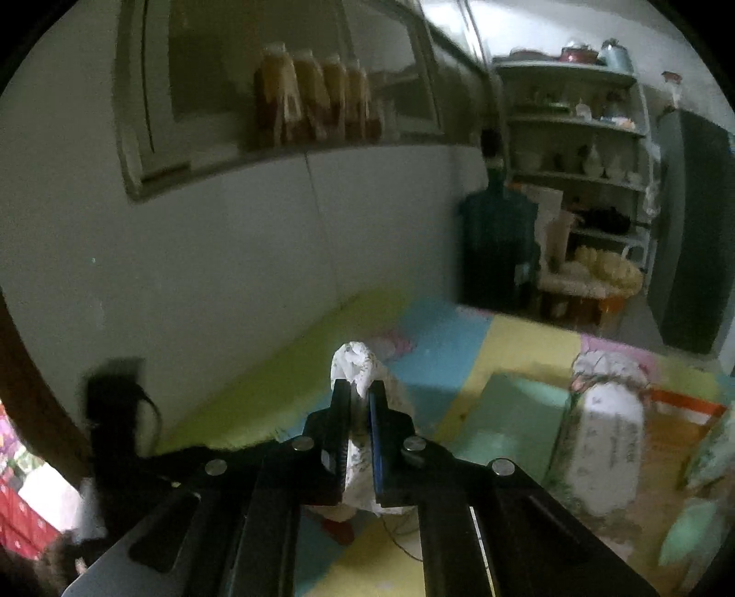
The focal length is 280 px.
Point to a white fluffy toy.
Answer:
(355, 362)

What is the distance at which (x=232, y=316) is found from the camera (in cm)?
33.2

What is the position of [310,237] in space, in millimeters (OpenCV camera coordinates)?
(-77, -114, 412)

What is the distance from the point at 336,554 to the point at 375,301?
382 mm

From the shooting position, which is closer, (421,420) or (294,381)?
(421,420)

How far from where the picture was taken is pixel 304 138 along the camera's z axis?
35.7 centimetres

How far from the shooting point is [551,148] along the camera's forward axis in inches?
51.72

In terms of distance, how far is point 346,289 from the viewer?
1.627 feet

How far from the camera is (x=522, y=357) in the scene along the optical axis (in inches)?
11.19

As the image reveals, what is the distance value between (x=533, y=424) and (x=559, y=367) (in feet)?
0.522

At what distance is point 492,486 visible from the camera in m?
0.055

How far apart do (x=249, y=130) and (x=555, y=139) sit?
6.284 feet

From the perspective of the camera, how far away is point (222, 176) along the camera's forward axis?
280 millimetres

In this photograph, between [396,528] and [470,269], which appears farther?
[470,269]

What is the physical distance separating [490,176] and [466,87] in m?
0.997

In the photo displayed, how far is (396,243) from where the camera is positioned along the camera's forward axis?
59.7 centimetres

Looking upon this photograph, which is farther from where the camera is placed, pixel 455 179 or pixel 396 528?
pixel 455 179

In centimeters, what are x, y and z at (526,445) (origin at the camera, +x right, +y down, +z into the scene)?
(9.7, 7.8, 13.3)
